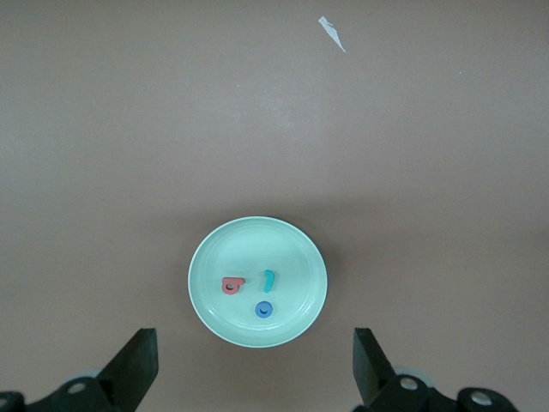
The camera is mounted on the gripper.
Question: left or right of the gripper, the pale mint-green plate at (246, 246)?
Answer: Left!

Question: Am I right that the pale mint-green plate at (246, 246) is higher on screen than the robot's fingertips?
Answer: Yes.

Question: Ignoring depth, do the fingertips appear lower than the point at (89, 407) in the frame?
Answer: No.

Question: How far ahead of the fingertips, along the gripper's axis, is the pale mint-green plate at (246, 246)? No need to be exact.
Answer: About 32cm, forward only.

